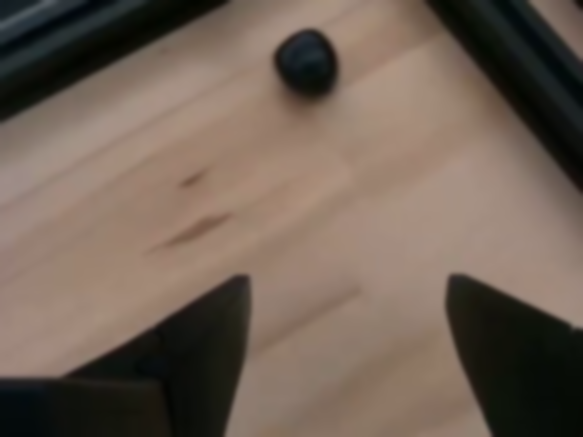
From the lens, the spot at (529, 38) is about 156 millimeters away.
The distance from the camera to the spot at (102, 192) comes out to 174 millimeters.
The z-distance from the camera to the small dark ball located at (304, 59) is 162 millimeters.
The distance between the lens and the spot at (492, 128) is 164 millimeters.
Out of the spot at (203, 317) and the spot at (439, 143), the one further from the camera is the spot at (439, 143).
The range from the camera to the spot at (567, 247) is 148 millimeters.
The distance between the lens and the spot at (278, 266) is 158 millimeters.
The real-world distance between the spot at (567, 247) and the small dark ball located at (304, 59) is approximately 122 millimeters.
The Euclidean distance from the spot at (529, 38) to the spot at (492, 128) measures 37 millimeters.
